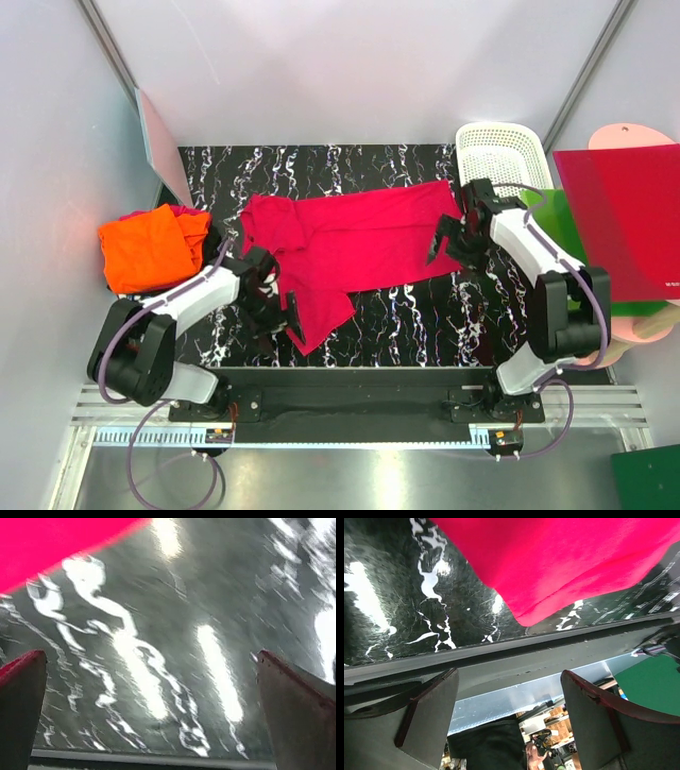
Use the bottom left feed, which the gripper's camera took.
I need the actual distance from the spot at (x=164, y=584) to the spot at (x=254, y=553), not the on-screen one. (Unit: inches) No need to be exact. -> Around 2 inches.
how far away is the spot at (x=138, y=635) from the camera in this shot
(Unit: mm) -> Around 263 millimeters.
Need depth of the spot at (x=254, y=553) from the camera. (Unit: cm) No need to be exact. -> Around 20 centimeters.
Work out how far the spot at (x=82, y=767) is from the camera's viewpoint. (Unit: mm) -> Around 436 millimeters.
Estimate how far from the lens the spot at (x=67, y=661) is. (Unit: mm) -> Around 302 millimeters.
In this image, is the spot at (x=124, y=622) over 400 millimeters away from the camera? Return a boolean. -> False
